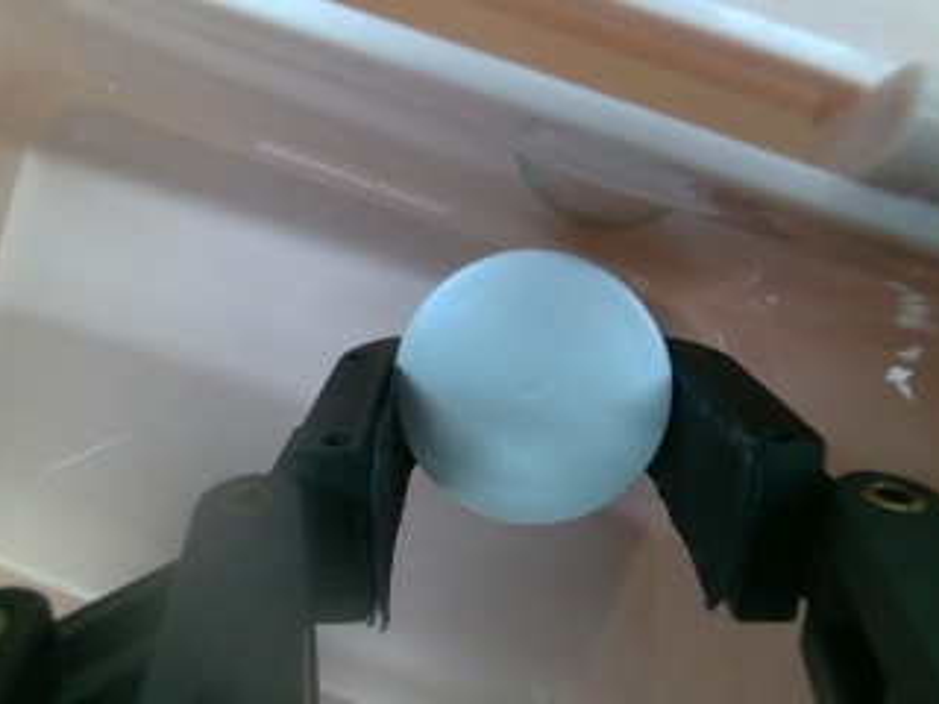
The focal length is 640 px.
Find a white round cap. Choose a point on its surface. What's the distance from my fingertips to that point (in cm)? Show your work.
Where the fingertips would meet: at (521, 388), depth ~ 11.2 cm
White round cap: at (535, 362), depth ~ 8.6 cm
Ahead = object depth - fingertip depth = 8.6 - 11.2 = -2.6 cm
Right of the fingertips ~ 0.0 cm
Down from the fingertips ~ -0.5 cm
Total distance = sqrt(ahead**2 + right**2 + down**2) = sqrt((-2.6)**2 + 0.0**2 + (-0.5)**2) = 2.6 cm
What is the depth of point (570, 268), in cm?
8.8
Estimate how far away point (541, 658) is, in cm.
19.1
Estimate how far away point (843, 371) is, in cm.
17.4
